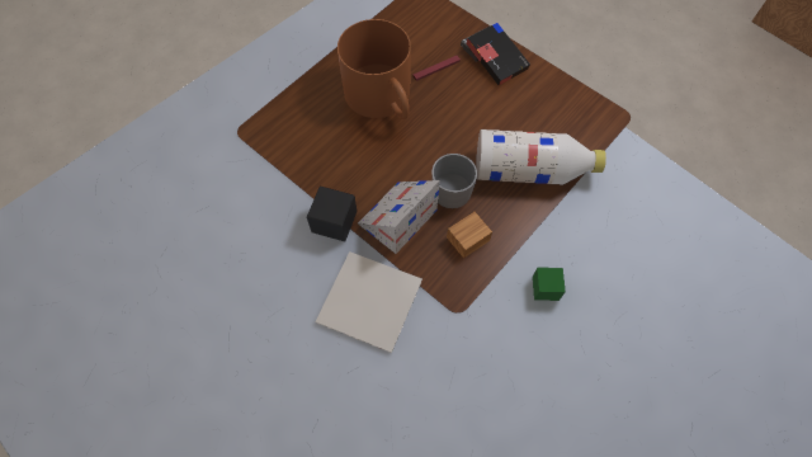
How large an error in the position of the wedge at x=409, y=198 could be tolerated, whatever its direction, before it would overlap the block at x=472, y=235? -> 35 millimeters
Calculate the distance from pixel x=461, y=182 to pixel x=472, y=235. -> 93 millimeters
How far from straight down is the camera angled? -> 26°
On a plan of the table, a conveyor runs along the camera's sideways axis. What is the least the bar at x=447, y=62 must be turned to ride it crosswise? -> 60°
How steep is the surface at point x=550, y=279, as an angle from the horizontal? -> 0°
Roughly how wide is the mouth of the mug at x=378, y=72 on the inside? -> 96 millimeters
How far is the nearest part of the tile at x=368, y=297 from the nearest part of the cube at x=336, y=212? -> 16 millimeters
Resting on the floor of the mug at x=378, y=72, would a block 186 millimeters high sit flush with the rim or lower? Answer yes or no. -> no
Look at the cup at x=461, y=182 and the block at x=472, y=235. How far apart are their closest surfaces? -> 23 millimeters
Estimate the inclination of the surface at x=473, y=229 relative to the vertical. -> 90°
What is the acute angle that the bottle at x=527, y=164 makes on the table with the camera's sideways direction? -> 4°
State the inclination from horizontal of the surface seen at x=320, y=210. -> 0°
